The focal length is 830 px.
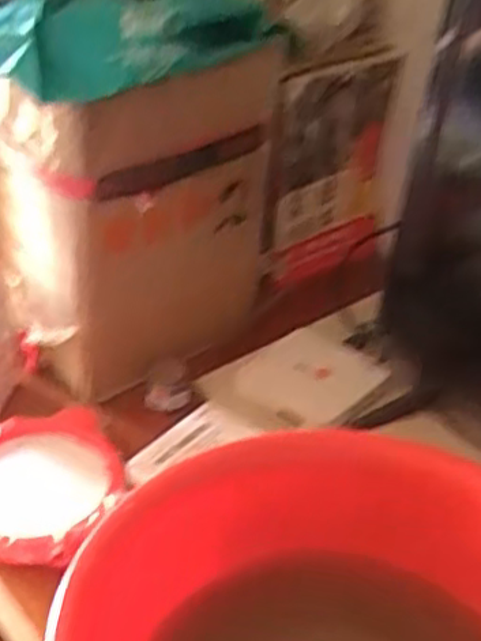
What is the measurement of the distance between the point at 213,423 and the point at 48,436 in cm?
14.9

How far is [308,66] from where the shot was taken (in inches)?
33.23

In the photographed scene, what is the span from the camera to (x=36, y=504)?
2.302 ft

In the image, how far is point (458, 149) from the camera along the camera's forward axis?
182.7cm

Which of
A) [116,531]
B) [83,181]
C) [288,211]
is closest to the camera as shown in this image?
[116,531]

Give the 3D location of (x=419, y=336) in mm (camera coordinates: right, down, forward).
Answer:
(178, 21, 895)

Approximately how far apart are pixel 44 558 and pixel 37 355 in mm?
246

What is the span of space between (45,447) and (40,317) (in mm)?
132

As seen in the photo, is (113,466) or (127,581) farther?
(113,466)

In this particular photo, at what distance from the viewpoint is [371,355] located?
2.709ft

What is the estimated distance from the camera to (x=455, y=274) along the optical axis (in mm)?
920

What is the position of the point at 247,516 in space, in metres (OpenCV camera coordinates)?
(0.006, 0.142, 0.597)

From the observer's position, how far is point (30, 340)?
0.808 m

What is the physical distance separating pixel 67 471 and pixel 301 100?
0.424 meters

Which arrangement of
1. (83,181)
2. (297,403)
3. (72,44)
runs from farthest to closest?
1. (297,403)
2. (83,181)
3. (72,44)

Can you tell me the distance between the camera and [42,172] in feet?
2.256

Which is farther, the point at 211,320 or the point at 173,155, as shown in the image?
the point at 211,320

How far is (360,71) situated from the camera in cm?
90.9

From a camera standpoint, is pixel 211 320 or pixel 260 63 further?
pixel 211 320

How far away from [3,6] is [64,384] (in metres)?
0.333

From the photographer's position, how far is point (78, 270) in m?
0.731

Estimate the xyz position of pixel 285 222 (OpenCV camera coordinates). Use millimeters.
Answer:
(44, -99, 938)

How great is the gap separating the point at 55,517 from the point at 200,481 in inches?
7.01
